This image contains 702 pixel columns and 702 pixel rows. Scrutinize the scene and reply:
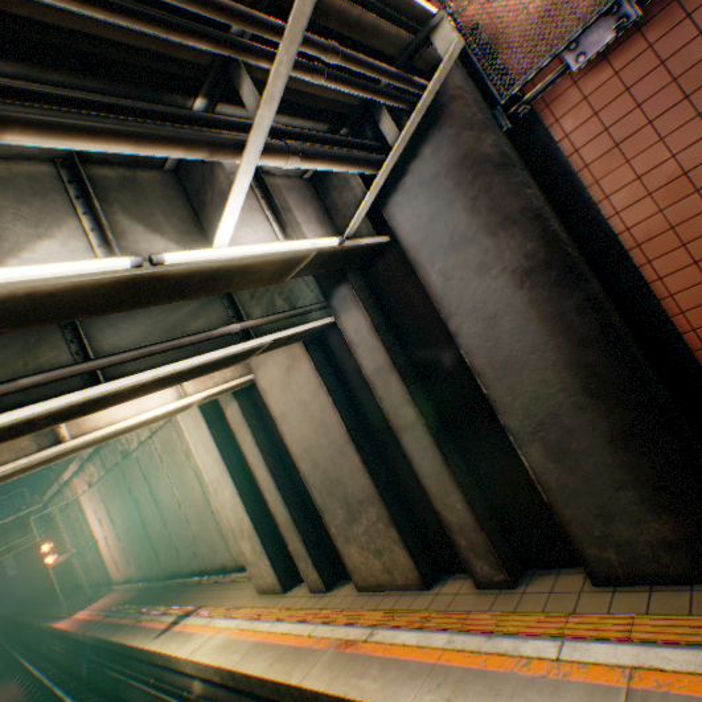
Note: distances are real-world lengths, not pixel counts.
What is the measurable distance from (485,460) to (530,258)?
2.72m

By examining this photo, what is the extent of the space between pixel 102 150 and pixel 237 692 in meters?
8.44

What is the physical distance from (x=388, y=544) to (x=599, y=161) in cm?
578

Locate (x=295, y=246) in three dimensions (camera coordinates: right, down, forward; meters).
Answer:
(-0.56, -1.06, 4.22)

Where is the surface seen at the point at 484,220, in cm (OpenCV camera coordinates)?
(140, -139, 446)

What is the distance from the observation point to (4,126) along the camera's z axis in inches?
85.0

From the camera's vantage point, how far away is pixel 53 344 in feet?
13.0

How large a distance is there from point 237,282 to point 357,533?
4830 millimetres

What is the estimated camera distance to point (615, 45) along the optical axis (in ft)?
12.7

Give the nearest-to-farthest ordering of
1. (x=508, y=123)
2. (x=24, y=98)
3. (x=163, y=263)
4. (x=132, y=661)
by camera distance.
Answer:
(x=24, y=98), (x=163, y=263), (x=508, y=123), (x=132, y=661)

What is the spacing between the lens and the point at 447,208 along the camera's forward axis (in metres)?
4.67

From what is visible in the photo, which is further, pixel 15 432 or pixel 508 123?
pixel 508 123

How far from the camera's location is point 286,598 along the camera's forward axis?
28.8 feet

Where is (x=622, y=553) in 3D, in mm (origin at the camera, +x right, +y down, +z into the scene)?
(2766, 2058, 4496)

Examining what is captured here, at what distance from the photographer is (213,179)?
359cm

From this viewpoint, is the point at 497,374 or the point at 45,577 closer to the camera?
the point at 497,374

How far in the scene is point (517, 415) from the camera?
15.8ft

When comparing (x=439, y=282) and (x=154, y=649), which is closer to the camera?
(x=439, y=282)

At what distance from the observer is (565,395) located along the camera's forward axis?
14.5ft

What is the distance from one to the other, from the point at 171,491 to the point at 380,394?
35.3ft

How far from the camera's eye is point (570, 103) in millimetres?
4205

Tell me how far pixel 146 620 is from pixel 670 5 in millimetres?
16486

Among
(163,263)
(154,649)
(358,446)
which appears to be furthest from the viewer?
(154,649)
